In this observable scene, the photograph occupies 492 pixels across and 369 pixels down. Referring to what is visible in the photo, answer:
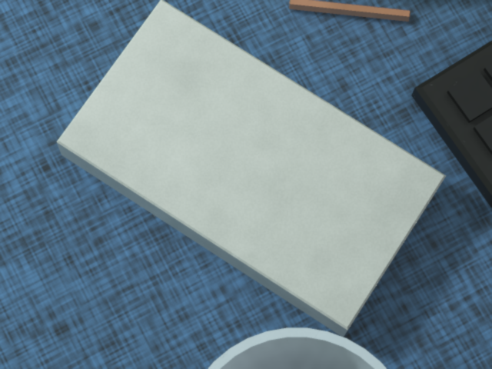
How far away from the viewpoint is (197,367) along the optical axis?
51.7 cm

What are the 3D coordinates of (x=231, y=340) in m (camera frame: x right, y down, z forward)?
(-0.006, 0.064, 0.520)

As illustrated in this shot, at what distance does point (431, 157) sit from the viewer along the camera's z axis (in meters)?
0.543

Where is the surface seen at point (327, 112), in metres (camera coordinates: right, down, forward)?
(0.034, -0.030, 0.526)

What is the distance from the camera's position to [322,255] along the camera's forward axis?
510 mm

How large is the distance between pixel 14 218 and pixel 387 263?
0.155 meters

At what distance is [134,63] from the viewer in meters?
0.530

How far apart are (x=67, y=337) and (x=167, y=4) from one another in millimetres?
145

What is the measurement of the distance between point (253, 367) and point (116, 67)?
155 millimetres

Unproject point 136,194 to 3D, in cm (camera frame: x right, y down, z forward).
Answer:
(-4.4, 0.4, 51.7)

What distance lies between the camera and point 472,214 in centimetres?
53.7

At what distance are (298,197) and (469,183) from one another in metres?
0.078

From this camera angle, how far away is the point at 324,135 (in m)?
0.524

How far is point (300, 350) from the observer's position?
0.429m

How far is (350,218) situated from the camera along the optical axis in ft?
1.688

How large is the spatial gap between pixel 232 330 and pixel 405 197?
89 millimetres

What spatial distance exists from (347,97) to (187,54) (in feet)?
0.238

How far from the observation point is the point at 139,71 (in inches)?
20.84
